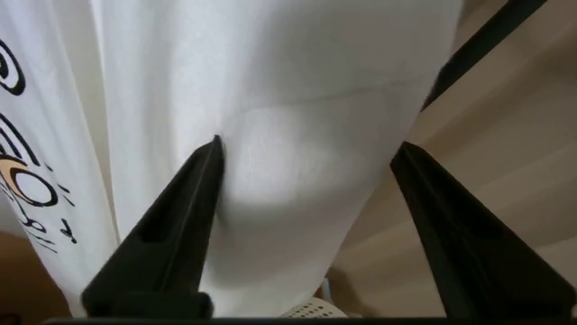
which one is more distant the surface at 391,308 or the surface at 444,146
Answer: surface at 391,308
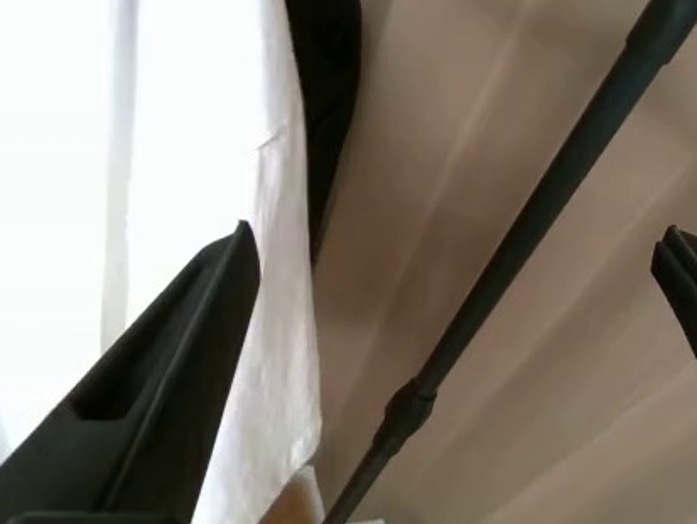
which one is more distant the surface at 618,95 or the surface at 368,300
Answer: surface at 368,300
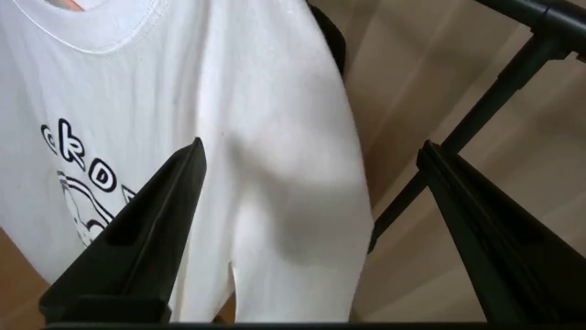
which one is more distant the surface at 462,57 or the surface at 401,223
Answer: surface at 401,223
